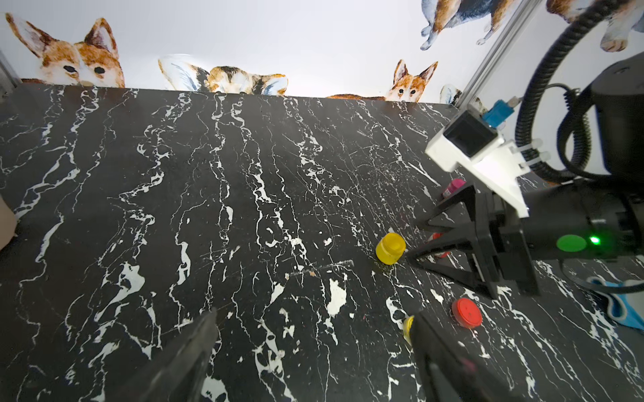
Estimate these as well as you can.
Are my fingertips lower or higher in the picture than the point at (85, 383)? Higher
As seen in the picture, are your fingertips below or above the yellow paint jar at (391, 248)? Below
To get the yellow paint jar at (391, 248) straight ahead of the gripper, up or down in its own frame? Down
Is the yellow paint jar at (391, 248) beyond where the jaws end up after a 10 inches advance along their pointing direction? Nope
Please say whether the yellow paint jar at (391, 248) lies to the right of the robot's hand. Yep
